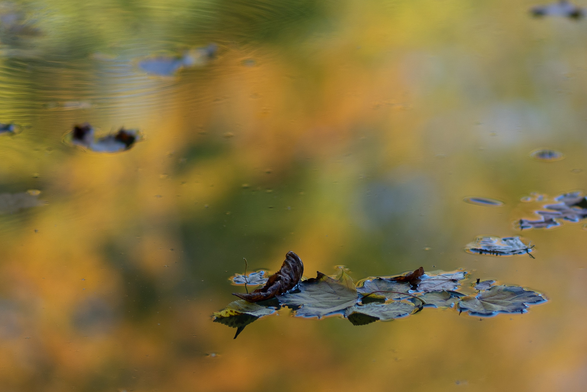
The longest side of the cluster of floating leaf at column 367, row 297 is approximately 29cm.
